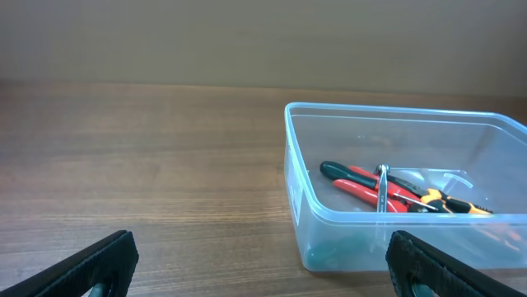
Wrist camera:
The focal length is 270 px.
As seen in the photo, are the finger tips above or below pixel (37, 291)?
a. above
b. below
a
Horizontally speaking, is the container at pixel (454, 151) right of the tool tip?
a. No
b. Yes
b
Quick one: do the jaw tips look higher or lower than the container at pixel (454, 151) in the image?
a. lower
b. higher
a
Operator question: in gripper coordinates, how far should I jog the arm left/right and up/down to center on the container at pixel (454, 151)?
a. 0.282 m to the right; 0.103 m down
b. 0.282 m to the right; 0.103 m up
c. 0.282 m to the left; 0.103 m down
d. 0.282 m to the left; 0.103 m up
a
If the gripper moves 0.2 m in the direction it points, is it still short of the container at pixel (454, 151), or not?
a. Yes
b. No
a
